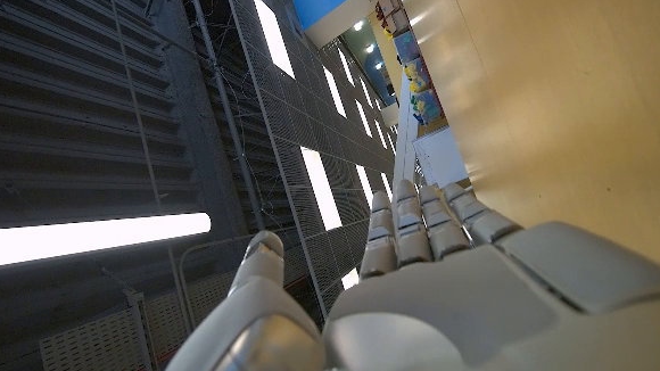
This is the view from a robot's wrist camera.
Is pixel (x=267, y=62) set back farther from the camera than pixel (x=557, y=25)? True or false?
True

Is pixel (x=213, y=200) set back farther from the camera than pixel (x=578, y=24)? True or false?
True

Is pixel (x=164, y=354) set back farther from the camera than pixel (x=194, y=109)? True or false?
False

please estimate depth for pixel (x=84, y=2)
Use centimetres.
228 cm

